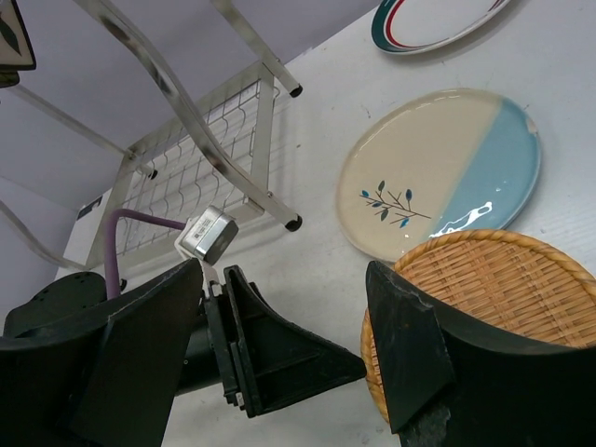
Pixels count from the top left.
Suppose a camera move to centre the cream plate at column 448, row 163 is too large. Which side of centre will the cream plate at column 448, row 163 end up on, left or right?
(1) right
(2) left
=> 2
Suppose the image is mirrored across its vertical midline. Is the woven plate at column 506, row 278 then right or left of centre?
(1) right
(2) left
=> 2
